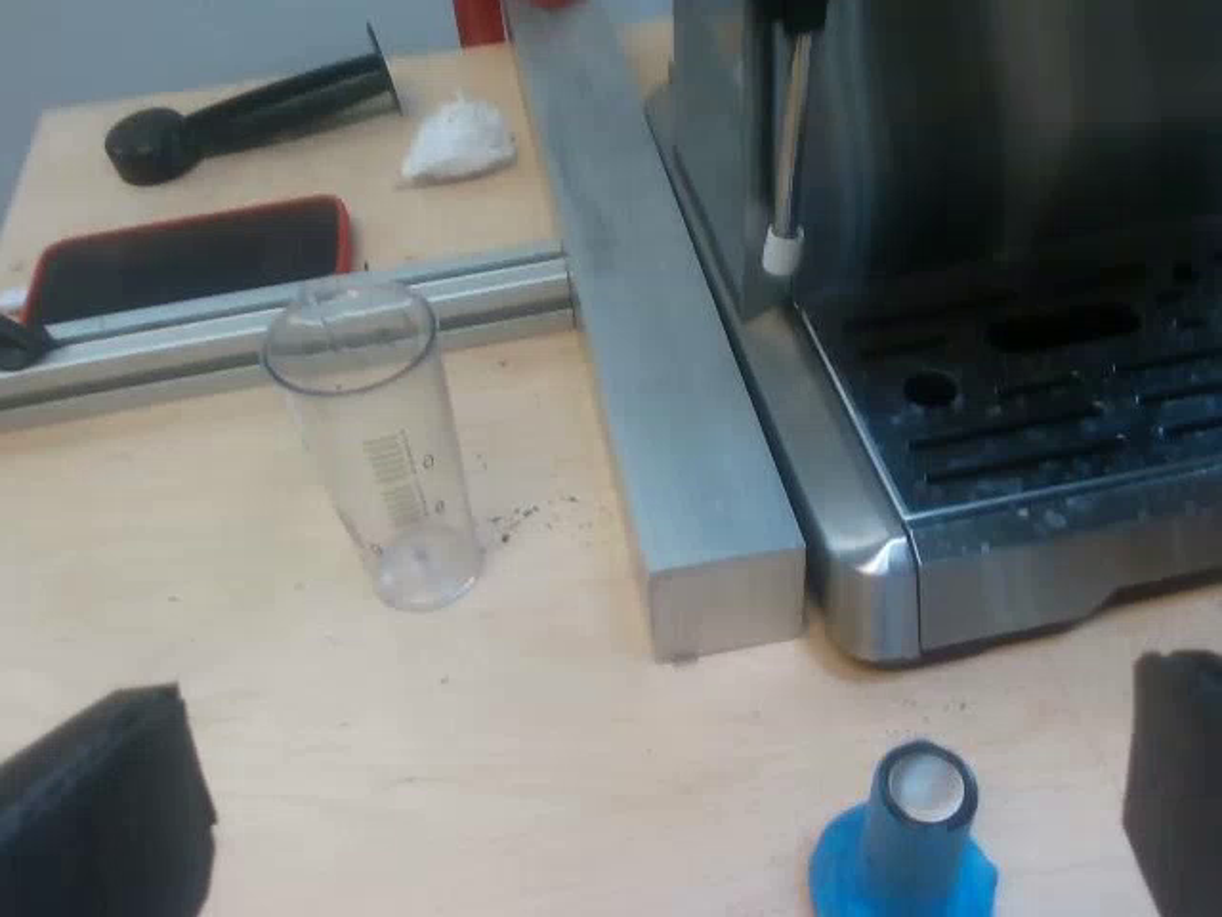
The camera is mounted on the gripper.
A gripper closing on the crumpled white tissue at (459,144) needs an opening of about 5.2cm.
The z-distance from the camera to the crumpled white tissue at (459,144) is 59.6cm.
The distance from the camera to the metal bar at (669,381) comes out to 41.5cm.
